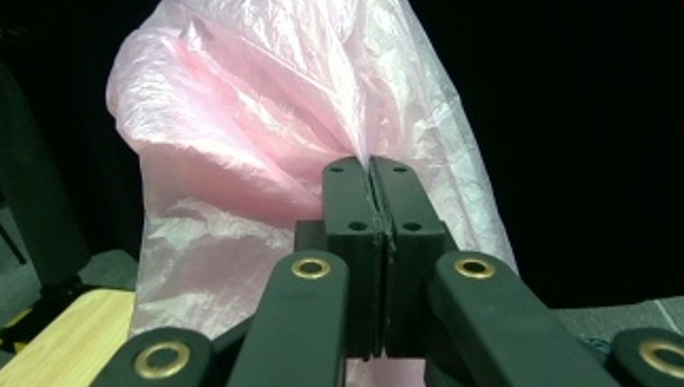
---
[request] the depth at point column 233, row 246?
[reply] Looks like 0.14 meters.
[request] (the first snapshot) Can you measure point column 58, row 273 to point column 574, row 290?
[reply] About 1.51 meters, straight-line.
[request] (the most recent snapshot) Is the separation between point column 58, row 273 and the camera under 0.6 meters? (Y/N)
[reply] N
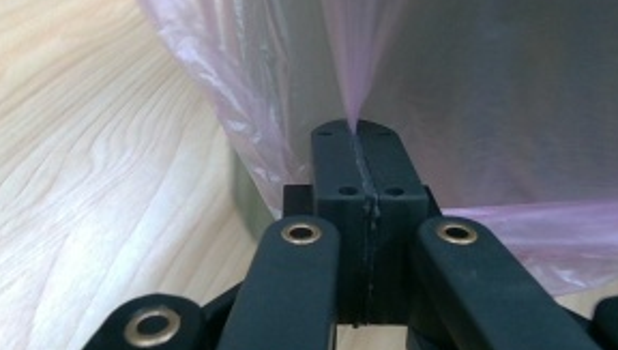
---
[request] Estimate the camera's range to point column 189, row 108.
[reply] 0.25 meters or so.
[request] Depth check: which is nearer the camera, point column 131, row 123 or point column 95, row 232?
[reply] Point column 95, row 232 is closer to the camera.
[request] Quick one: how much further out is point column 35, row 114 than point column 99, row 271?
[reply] Something like 0.04 meters.
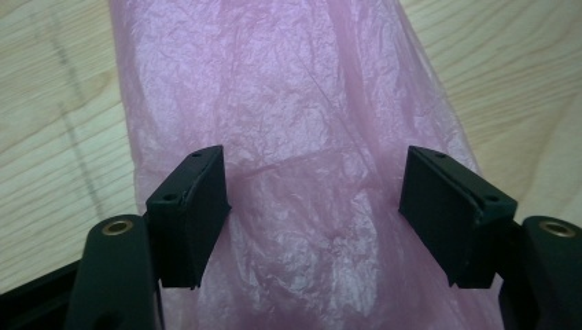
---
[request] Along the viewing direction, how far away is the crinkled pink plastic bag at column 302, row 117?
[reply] 0.12 meters or so.
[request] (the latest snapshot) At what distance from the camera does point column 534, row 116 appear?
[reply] Roughly 0.12 meters.
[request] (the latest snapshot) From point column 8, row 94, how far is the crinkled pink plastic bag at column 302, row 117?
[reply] My estimate is 0.12 meters.
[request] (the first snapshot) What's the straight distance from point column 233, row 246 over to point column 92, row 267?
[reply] ~1.68 meters
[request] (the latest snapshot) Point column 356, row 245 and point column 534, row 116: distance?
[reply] approx 0.09 meters
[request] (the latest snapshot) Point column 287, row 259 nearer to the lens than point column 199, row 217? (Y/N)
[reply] N
